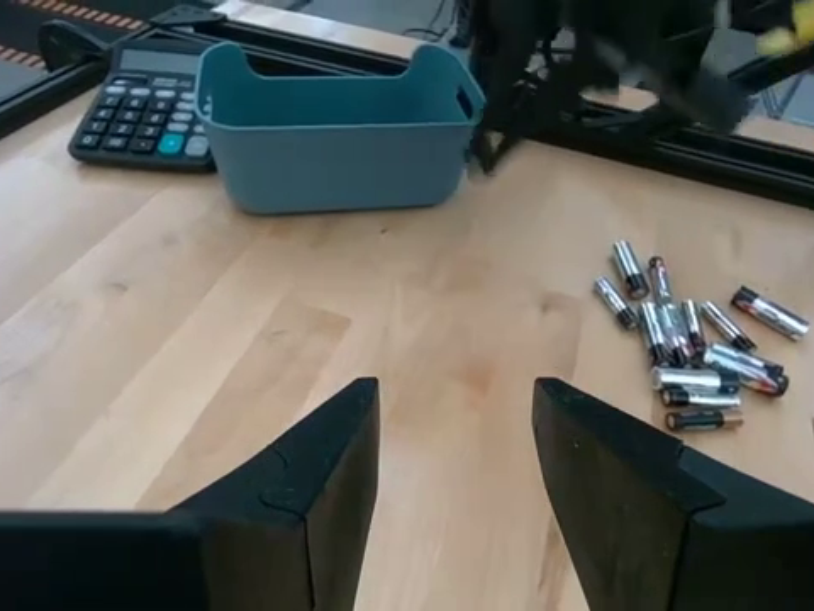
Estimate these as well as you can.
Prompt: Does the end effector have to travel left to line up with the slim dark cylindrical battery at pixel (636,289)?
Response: no

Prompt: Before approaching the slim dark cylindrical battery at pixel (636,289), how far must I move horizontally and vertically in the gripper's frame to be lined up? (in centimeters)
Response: 15 to the right, 6 down

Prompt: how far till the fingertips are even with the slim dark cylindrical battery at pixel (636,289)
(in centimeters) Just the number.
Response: 27

